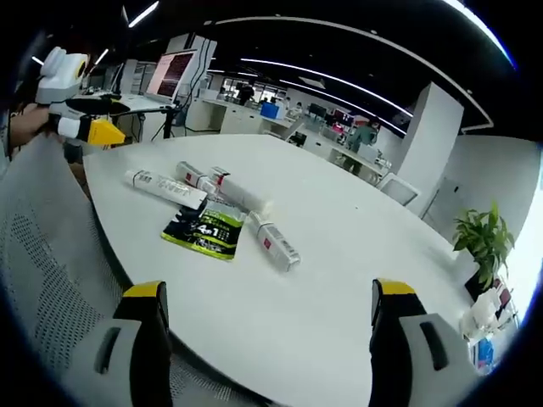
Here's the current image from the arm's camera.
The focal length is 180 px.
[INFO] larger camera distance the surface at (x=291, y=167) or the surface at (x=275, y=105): surface at (x=275, y=105)
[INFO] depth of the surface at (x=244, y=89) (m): 4.29
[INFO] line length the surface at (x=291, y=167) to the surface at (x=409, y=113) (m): 4.61
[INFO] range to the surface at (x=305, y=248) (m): 0.31
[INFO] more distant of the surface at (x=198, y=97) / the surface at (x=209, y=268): surface at (x=198, y=97)
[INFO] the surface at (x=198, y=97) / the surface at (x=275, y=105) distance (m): 1.74
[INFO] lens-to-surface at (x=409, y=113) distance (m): 3.01
